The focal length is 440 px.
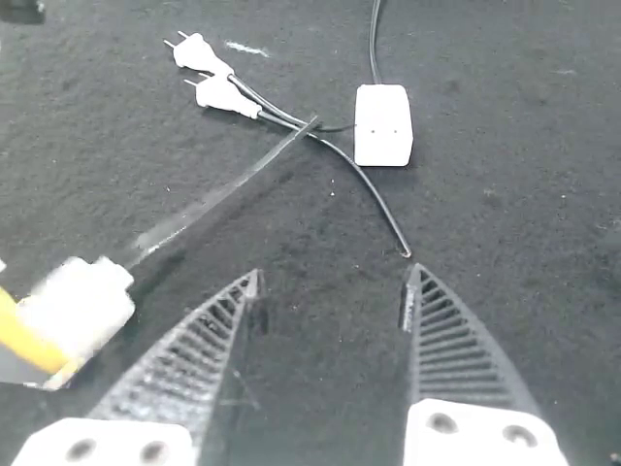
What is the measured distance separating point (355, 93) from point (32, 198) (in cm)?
19.6

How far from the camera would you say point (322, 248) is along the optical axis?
0.221m

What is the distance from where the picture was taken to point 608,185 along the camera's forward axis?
0.234 metres

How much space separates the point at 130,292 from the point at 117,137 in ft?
0.339

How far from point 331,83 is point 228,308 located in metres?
0.208

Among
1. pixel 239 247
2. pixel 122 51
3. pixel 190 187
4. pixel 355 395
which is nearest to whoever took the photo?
pixel 355 395

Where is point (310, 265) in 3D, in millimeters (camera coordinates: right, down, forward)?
(3, 19, 216)

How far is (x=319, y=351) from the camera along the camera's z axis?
0.638 ft

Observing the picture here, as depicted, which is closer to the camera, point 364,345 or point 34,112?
point 364,345

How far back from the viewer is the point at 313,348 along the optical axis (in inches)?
7.69

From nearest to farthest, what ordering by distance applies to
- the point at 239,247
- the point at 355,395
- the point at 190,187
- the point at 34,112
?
the point at 355,395, the point at 239,247, the point at 190,187, the point at 34,112

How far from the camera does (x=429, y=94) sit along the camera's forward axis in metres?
0.275

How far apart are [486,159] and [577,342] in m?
0.104

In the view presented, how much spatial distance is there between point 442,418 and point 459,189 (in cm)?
17.7

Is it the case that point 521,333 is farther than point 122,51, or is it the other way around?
point 122,51

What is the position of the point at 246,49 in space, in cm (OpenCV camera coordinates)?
(-4.0, -12.2, 30.3)

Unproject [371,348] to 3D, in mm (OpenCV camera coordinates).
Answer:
(29, 53, 194)

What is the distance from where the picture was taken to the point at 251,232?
22.6cm

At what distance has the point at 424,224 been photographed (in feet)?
0.742

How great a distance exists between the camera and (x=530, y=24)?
1.012 ft

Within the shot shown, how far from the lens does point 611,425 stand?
0.574 ft
